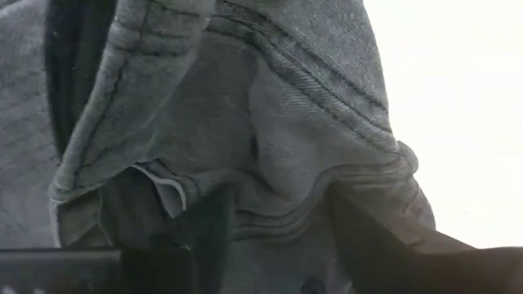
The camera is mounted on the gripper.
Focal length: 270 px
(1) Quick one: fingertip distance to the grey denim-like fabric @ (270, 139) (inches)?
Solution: 1.0 in
